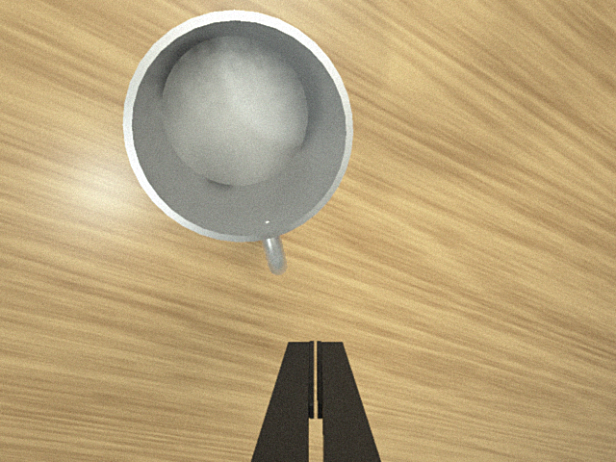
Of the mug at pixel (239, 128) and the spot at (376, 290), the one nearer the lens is the mug at pixel (239, 128).
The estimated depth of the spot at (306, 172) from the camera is 207 millimetres.
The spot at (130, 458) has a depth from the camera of 317 millimetres.
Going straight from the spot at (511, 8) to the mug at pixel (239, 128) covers 185 millimetres.
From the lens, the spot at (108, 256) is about 247 millimetres away.
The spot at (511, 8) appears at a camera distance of 238 millimetres.
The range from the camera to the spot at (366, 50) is 230 millimetres.
